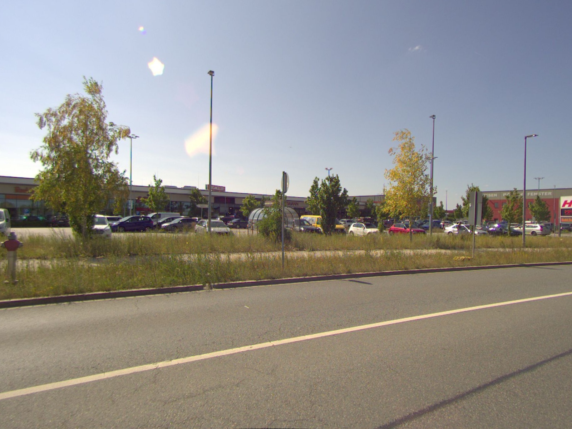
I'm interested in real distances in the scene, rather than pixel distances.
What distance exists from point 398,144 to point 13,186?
5374 centimetres

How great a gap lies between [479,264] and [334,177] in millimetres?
14699

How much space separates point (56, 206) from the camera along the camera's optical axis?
41.5 feet

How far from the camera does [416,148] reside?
21978mm

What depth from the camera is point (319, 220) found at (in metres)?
26.3

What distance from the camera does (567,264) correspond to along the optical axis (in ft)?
46.1

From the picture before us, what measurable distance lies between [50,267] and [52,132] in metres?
6.99

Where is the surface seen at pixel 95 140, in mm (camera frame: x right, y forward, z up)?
(-7128, 12978, 2673)

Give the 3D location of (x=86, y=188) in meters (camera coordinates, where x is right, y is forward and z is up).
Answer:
(-7.46, 12.92, 0.94)

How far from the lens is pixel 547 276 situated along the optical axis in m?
10.3

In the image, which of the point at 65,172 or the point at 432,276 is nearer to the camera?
the point at 432,276

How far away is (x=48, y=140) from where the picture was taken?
12.8 m

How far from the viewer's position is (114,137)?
13358 millimetres

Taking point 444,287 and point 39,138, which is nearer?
point 444,287

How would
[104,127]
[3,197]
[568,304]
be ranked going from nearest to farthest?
[568,304]
[104,127]
[3,197]

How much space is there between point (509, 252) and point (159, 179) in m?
29.7

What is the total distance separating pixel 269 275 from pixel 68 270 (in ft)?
14.5

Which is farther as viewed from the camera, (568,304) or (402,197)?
(402,197)

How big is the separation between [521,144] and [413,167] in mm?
8691

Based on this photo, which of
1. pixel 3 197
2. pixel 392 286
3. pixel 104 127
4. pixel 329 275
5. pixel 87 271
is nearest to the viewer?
pixel 87 271

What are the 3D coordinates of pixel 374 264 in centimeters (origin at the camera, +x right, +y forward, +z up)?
(264, 1058, -144)

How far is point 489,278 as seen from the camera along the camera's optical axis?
970 cm

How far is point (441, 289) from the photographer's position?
7738 mm
